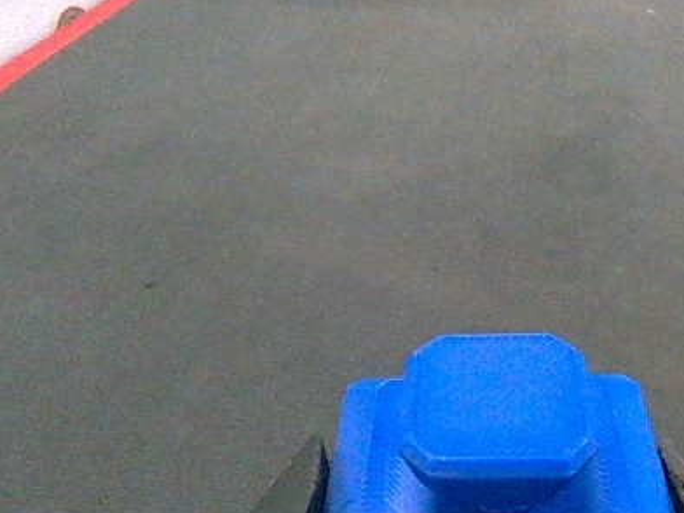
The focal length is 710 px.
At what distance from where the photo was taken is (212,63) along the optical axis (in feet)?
2.400

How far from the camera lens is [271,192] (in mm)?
515

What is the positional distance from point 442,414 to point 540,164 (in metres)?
0.471

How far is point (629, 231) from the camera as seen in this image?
0.436 metres

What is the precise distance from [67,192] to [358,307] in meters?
0.262

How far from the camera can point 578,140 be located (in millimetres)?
540

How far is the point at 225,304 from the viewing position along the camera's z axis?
1.369 feet

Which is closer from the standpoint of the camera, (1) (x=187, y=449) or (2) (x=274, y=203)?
(1) (x=187, y=449)

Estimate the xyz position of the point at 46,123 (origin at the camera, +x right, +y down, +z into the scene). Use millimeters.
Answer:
(-249, -113, 645)

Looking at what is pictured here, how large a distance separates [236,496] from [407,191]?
262 millimetres

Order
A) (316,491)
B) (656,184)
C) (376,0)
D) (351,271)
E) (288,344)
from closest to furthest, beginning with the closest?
1. (316,491)
2. (288,344)
3. (351,271)
4. (656,184)
5. (376,0)

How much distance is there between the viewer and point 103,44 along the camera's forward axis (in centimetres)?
79.8

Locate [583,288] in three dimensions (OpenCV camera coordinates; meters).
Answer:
(0.141, 0.018, 0.395)

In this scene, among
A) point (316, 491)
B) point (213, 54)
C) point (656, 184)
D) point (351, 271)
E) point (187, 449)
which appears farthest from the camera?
point (213, 54)

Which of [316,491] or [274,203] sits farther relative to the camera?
[274,203]

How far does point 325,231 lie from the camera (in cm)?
47.0

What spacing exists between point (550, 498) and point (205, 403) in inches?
12.03

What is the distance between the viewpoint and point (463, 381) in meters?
0.075

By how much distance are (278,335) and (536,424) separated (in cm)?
32.7

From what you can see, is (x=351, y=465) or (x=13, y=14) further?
(x=13, y=14)

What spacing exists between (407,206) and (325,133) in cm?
13.2

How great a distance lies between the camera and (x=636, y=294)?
0.386m

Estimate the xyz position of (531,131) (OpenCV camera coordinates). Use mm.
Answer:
(152, -101, 557)
